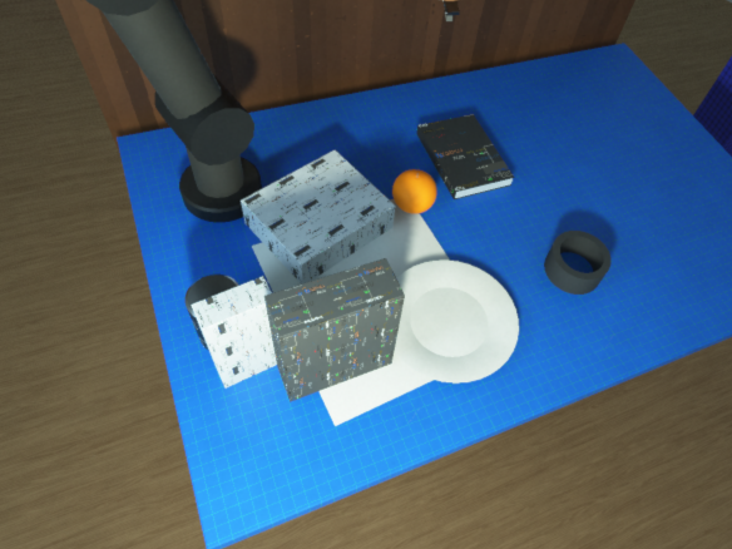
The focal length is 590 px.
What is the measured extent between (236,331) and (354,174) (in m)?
0.38

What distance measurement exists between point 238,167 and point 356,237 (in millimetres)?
227

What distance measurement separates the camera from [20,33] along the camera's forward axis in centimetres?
244.9

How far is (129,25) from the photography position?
705mm

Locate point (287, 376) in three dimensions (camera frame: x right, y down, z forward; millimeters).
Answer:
(-101, 133, 776)

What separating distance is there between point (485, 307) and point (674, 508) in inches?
40.79

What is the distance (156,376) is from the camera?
167.7 centimetres

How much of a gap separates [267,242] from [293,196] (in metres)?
0.09

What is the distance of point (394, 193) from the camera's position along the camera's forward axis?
1.02m

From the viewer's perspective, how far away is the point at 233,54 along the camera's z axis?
109.8 centimetres

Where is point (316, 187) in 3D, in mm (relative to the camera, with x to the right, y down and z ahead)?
(-82, -147, 992)

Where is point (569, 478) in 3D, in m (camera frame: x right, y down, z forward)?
(0.553, 0.553, 1.558)

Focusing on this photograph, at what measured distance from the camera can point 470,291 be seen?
0.96 meters

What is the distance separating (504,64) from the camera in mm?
1355

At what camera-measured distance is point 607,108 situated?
124.5cm

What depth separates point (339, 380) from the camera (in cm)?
85.6
